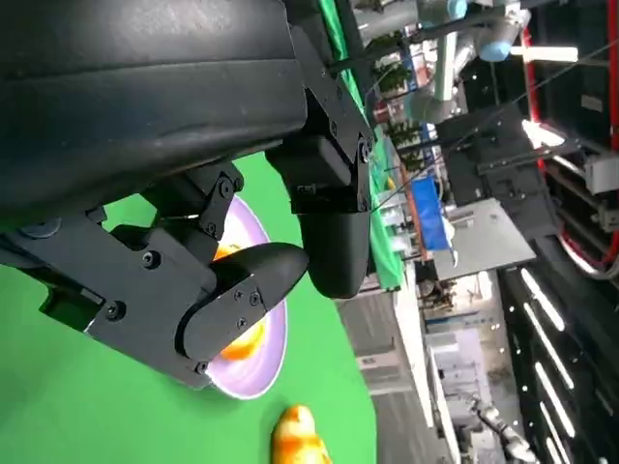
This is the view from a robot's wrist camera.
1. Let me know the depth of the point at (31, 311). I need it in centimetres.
19.2 cm
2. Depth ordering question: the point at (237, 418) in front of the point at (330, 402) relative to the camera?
Yes
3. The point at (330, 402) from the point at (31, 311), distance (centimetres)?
47.7 cm
